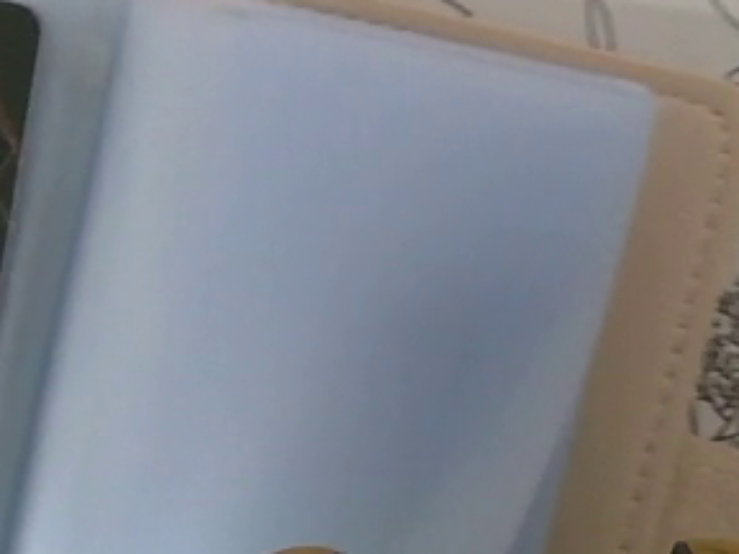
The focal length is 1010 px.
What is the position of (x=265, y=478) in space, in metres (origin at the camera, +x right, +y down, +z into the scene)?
(-0.012, 0.023, 0.121)

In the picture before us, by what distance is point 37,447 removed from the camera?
0.127 m

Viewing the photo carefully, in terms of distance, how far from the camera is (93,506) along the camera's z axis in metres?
0.125

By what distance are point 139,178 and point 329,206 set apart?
23 millimetres

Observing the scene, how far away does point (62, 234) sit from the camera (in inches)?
4.79

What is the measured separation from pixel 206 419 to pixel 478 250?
3.7 cm

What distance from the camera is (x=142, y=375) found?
4.84 inches

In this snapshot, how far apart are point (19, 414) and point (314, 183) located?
45 millimetres

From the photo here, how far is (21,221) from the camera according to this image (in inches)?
4.72

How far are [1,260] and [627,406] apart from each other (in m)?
0.074

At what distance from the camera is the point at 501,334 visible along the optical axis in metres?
0.113

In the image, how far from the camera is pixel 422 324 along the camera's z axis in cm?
11.5

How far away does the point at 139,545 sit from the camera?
0.408 ft

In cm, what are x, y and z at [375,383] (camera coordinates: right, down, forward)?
(0.1, 1.2, 11.6)

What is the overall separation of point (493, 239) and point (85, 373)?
0.051 meters

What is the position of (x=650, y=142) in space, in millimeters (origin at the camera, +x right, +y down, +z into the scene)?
(33, -16, 116)

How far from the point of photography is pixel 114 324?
0.123 m

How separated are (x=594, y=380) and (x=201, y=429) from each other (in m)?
0.046
